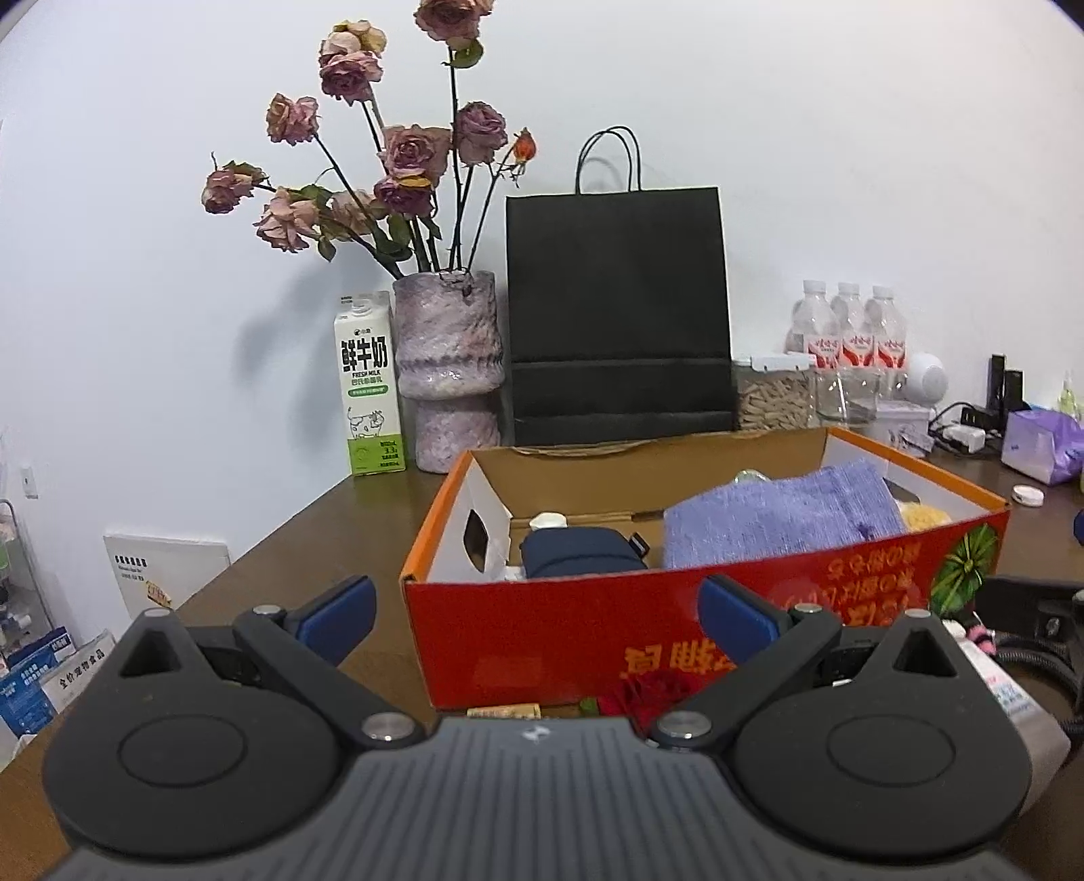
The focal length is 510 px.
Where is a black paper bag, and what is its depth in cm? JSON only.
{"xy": [616, 318], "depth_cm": 55.7}
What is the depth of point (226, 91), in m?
0.598
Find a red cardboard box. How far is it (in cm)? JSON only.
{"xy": [677, 638], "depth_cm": 19.9}
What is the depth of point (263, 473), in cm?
76.6
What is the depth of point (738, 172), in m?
0.594
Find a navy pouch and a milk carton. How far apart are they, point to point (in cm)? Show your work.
Navy pouch: at (580, 553), depth ~ 28.2 cm
Milk carton: at (369, 393), depth ~ 61.3 cm
Offset across the image ~ 27.2 cm
Depth offset = 61.3 - 28.2 = 33.1 cm
Total distance = sqrt(offset across the image**2 + depth offset**2) = sqrt(27.2**2 + 33.1**2) = 42.8 cm
